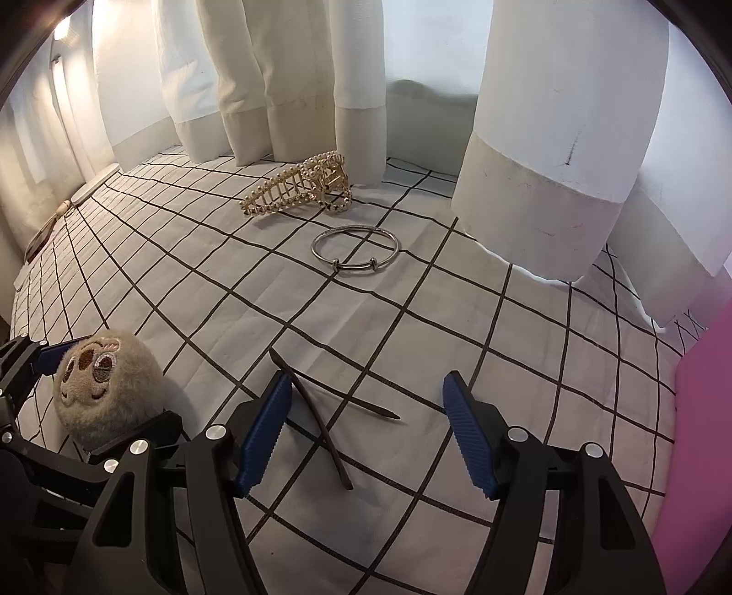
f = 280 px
Find the real distance, not the image one, between the point at (146, 407) and the point at (217, 95). Answer in a sentence. -> From the point at (146, 407) to the point at (217, 95) it is 12.5 inches.
I need the actual distance from the point at (503, 457) to the point at (342, 273), not the on-screen one. Answer in a sentence. -> The segment joining the point at (503, 457) and the point at (342, 273) has a length of 5.1 inches.
Give me the depth of the point at (337, 461). Answer in a sentence. -> From the viewpoint of this photo, the point at (337, 461) is 4.1 inches away.
What is the true 3D distance from the point at (254, 237) to the point at (337, 461)? Answer in a sentence. -> The straight-line distance between the point at (254, 237) and the point at (337, 461) is 6.2 inches.
does the point at (217, 95) sit further than 4.1 inches away from the lens
(yes/no) -> Yes
Is the point at (254, 237) nearer to the camera than the point at (557, 183), or the other way round? Answer in a sentence. -> Between the point at (557, 183) and the point at (254, 237), the one that comes first in depth is the point at (557, 183).
